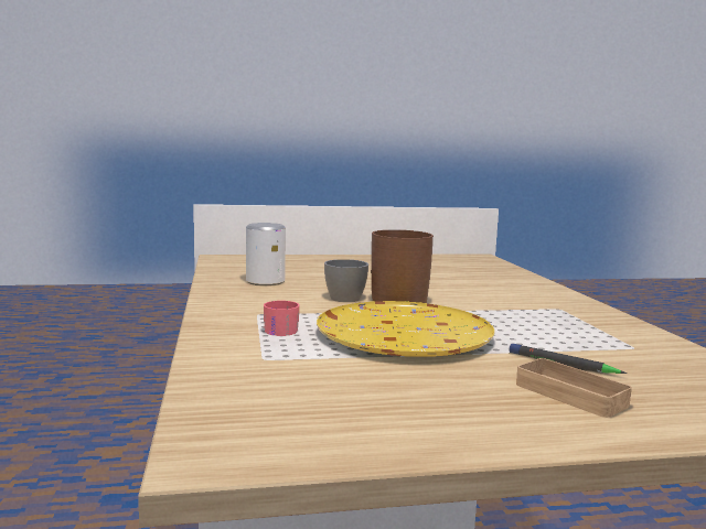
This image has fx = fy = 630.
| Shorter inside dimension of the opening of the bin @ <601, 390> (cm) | 4.9 centimeters |
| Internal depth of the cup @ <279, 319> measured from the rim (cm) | 3.5 centimeters |
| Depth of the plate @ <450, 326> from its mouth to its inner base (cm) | 1.5 centimeters |
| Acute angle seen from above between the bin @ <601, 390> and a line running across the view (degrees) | 50° |
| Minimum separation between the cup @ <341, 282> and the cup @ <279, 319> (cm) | 15.9 centimeters |
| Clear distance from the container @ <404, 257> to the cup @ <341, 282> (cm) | 0.6 centimeters |
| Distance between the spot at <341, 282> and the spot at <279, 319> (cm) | 20.9 centimeters |
